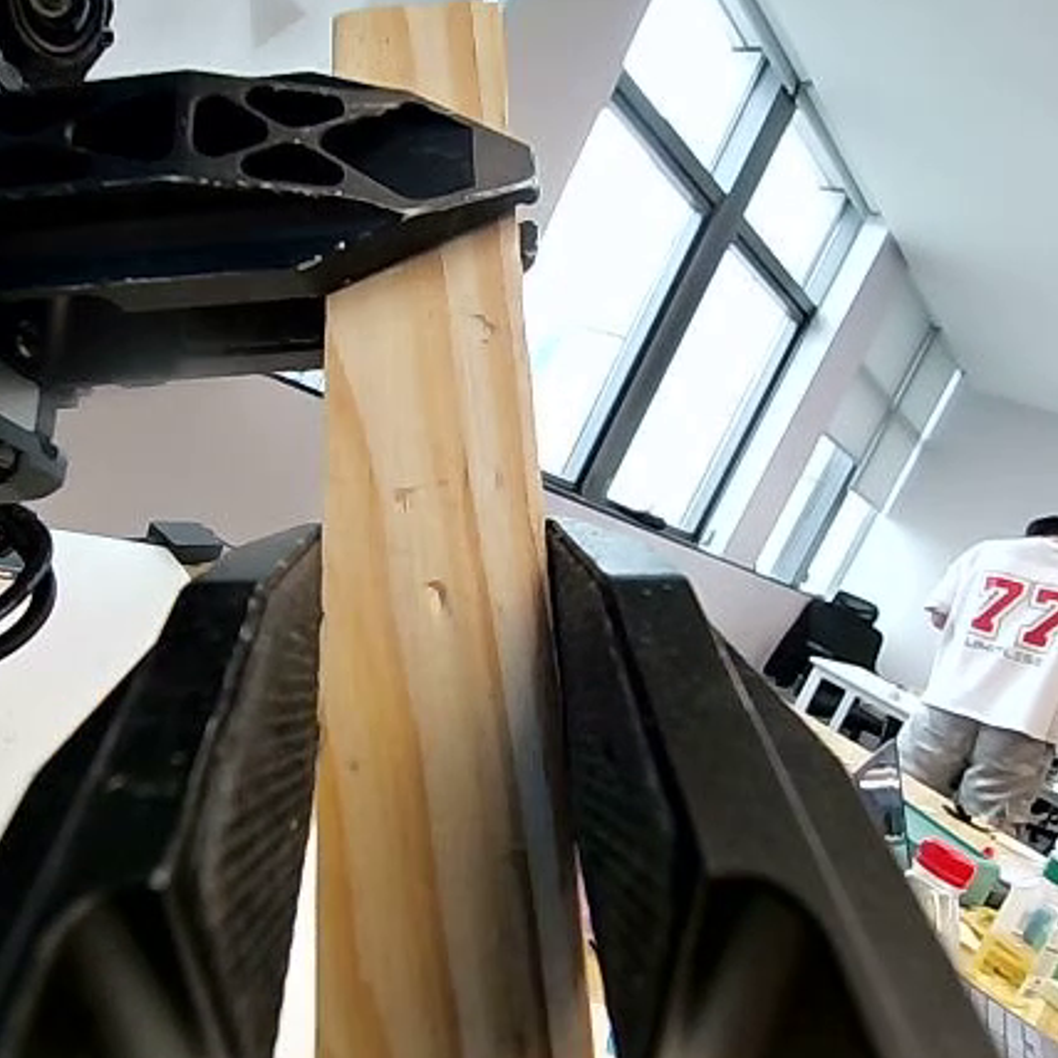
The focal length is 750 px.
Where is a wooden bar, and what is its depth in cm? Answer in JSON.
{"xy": [449, 965], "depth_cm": 8.2}
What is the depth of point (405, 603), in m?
0.09
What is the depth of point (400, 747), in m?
0.09
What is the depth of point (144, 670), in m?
0.07
